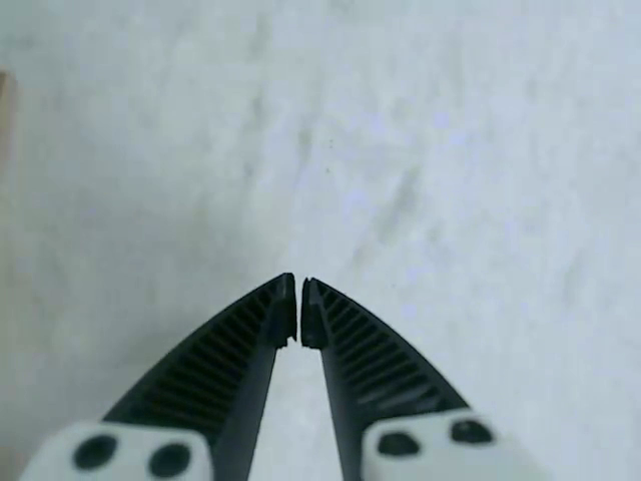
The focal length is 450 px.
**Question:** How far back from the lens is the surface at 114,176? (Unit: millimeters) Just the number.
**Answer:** 165

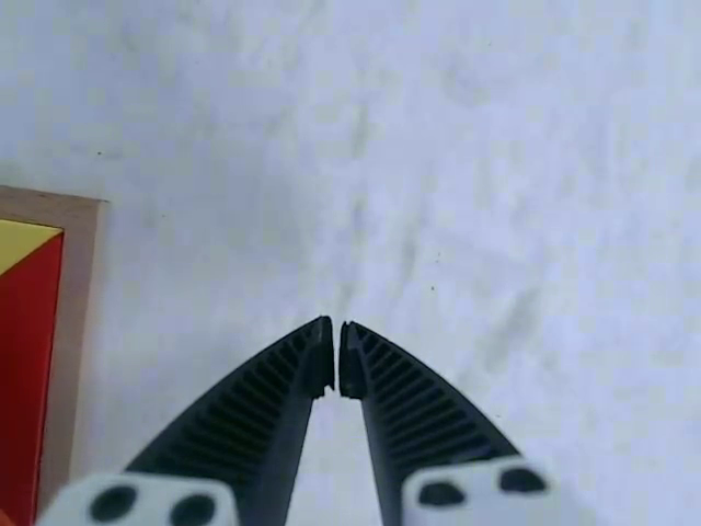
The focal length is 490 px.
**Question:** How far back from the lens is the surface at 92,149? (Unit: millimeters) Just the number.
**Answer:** 160

